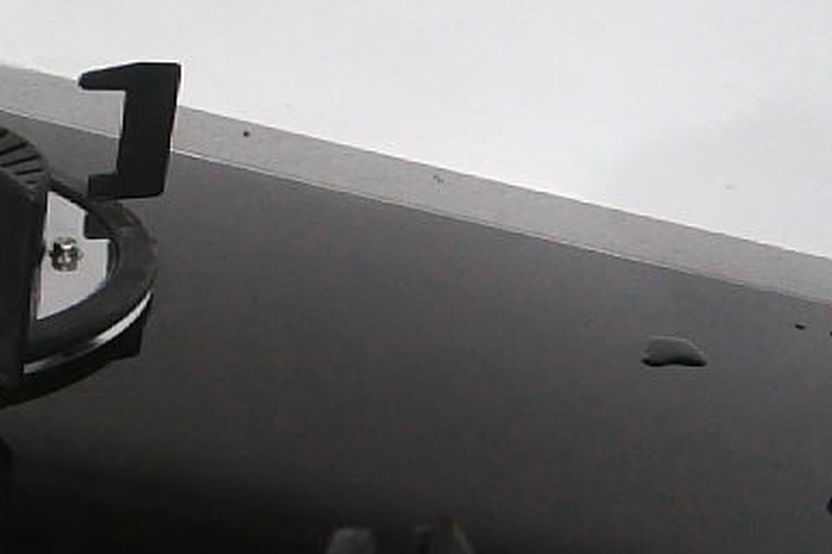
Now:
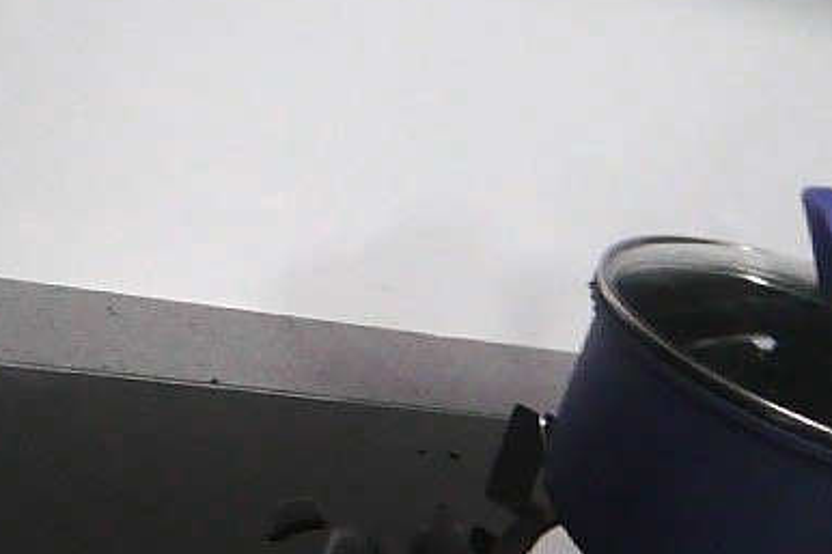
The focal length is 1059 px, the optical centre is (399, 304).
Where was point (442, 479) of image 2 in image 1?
[828, 351]
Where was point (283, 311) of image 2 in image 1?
[614, 205]
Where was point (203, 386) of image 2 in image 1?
[548, 239]
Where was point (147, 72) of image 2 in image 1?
out of view
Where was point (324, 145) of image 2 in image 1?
[685, 10]
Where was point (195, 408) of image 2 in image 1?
[539, 255]
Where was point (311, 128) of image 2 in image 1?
out of view
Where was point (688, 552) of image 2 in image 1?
out of view
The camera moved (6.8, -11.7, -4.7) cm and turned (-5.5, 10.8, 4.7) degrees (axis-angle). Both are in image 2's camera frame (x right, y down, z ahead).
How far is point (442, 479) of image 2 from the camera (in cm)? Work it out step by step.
In image 1: (828, 351)
Lens distortion: small
Without the rotation = (828, 351) rotated by (5.5, -10.8, -4.7) degrees = (608, 224)
Parallax in y = 224 - 479 = -255 px
Pixels from centre = 224 - 304 = -80 px
Depth = (focal length × move down - pixels from centre × move ahead) / parallax = (1059 × (-11.7) - (-80) × (-4.7)) / (-255) = (-12390.3 - 376) / (-255) = -12766.3 / (-255) = 50.1 cm
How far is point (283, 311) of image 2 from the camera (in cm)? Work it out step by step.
In image 1: (614, 205)
Lens distortion: small
Without the rotation = (614, 205) rotated by (5.5, -10.8, -4.7) degrees = (400, 95)
Parallax in y = 95 - 311 = -216 px
Pixels from centre = 95 - 304 = -209 px
Depth = (focal length × move down - pixels from centre × move ahead) / parallax = (1059 × (-11.7) - (-209) × (-4.7)) / (-216) = (-12390.3 - 982.3) / (-216) = -13372.6 / (-216) = 61.9 cm
